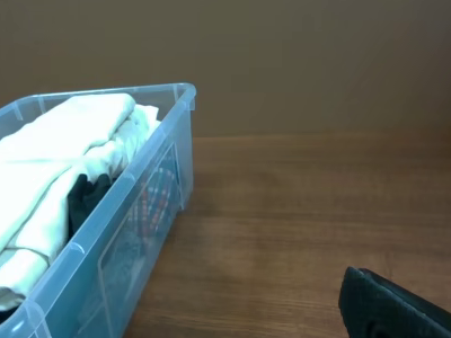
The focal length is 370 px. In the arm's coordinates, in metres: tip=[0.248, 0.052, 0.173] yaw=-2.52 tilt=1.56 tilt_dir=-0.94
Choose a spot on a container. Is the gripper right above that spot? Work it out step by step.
Container: pixel (121, 213)
Where the gripper would land: below the picture
Gap right in the picture: about -0.049 m
Gap up in the picture: about 0.140 m
Picture right, in the arm's axes = (cos(yaw), sin(yaw)) = (cos(-2.52), sin(-2.52)) = (-0.813, -0.582)
Picture up, in the arm's axes = (-sin(yaw), cos(yaw)) = (0.582, -0.813)
Move = gap right * picture right + gap up * picture up = -0.049 * (-0.813, -0.582) + 0.140 * (0.582, -0.813) = (0.121, -0.085) m
New position = tip + move = (0.248, 0.052) + (0.121, -0.085) = (0.369, -0.033) m
Distance to move = sqrt(0.121^2 + (-0.085)^2) = 0.148 m
Lined up (within 0.02 m)? 0.148 >= 0.02, so no
